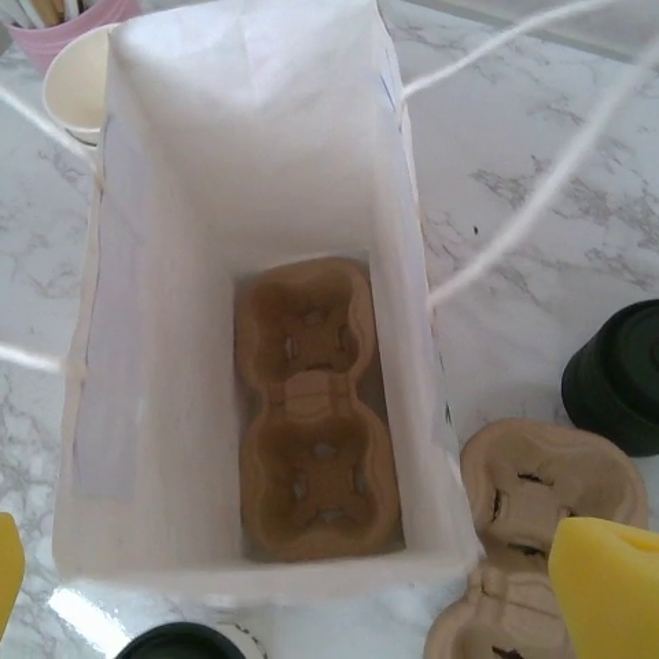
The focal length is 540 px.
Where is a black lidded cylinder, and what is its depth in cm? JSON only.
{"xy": [651, 378], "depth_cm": 31.4}
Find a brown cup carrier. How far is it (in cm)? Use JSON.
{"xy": [317, 419], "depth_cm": 37.4}
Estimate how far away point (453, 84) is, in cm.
51.3
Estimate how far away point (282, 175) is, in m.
0.314
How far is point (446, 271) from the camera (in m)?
0.448
